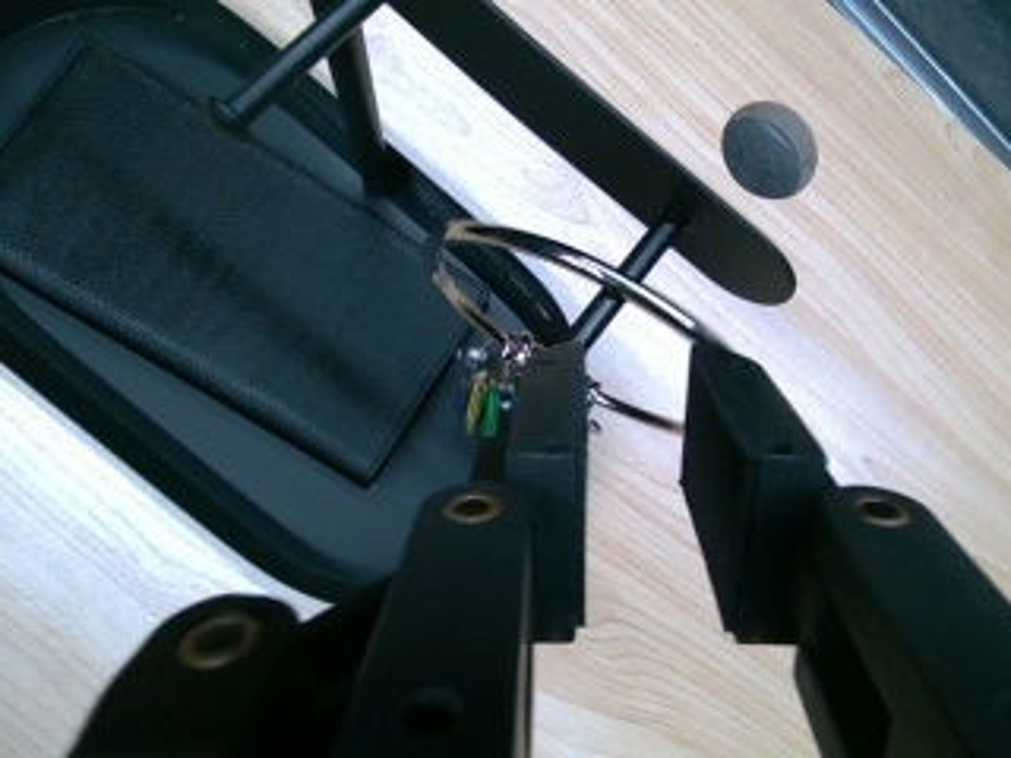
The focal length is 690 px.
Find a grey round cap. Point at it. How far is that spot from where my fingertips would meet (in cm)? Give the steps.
Where the fingertips would meet: at (634, 418), depth ≈ 11.2 cm
Grey round cap: at (766, 150), depth ≈ 33.7 cm
Forward = object depth - fingertip depth = 33.7 - 11.2 = 22.5 cm
Right of the fingertips ≈ 8.2 cm
Down from the fingertips ≈ -11.9 cm
Distance = √(forward² + right² + down²) = √(22.5² + 8.2² + (-11.9)²) = 26.7 cm
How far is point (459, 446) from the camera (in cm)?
29.6
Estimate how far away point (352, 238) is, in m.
0.285
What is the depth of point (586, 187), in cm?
32.0
